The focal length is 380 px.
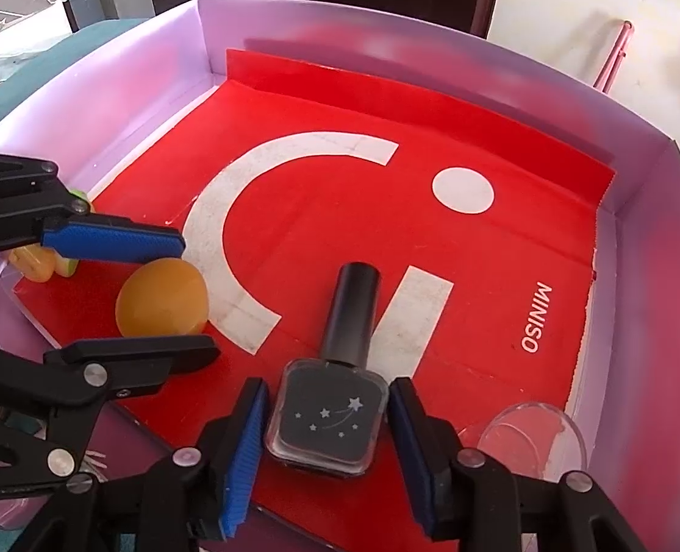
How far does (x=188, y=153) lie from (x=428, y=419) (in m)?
0.18

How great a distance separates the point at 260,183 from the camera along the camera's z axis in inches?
7.05

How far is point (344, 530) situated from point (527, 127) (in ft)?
0.65

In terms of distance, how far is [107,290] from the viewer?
0.469ft

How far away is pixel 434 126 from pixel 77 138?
20.9cm

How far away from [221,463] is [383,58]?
0.20 meters

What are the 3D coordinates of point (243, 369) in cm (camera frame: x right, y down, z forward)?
(-3.5, 3.4, 12.9)

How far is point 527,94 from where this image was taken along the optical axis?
158mm

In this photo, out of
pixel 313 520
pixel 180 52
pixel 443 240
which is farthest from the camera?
pixel 180 52

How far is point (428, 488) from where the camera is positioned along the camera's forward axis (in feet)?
0.23

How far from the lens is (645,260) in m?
0.13

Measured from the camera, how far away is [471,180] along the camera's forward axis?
181 mm

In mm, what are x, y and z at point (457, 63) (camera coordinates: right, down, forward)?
(62, -111, 165)

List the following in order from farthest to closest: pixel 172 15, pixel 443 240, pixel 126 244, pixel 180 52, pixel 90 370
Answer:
pixel 180 52 → pixel 172 15 → pixel 443 240 → pixel 126 244 → pixel 90 370

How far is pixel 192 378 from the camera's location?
12.6cm

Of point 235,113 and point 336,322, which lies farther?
point 235,113

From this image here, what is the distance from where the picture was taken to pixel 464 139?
190 millimetres

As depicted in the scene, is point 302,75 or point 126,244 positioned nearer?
point 126,244

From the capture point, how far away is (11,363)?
6.3 cm

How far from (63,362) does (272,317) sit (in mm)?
79

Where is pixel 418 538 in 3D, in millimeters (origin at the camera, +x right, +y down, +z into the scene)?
(26, 85, 98)

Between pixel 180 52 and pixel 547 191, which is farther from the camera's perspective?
pixel 180 52

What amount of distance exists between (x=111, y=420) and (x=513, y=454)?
14.9 centimetres
